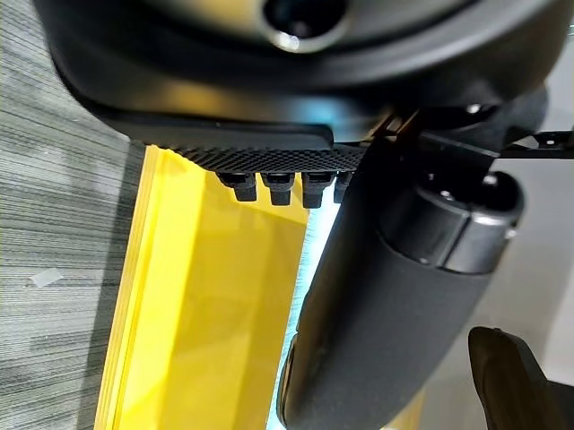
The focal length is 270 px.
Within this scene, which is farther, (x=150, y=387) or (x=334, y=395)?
(x=150, y=387)

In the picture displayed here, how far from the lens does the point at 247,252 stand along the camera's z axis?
623 mm

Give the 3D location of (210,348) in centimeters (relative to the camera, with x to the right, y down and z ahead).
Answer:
(-19.3, 26.0, 59.4)

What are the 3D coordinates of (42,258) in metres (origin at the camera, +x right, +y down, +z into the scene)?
(-0.471, 0.052, 0.497)

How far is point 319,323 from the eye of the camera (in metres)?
0.082

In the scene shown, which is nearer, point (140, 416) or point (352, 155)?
point (352, 155)

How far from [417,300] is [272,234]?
614 mm

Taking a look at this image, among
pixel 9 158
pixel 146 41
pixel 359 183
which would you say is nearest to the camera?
pixel 146 41

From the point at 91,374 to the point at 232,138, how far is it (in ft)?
2.536

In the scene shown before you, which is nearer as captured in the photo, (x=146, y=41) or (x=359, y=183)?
(x=146, y=41)

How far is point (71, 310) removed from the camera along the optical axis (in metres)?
0.548

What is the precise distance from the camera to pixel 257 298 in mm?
678

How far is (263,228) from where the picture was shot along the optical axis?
25.40 inches

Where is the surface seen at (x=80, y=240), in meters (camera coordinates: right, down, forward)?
(-0.431, 0.021, 0.536)

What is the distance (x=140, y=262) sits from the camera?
0.439 meters

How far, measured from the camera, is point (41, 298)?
50.7 cm

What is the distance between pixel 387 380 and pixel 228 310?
1.907 feet

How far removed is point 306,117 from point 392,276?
0.041m

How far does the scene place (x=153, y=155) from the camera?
1.460 feet

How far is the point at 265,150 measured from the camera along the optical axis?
80mm

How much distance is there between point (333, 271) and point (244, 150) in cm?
4.3

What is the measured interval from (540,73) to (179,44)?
0.060 meters

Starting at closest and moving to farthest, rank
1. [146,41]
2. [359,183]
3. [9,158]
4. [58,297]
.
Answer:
[146,41] < [359,183] < [9,158] < [58,297]
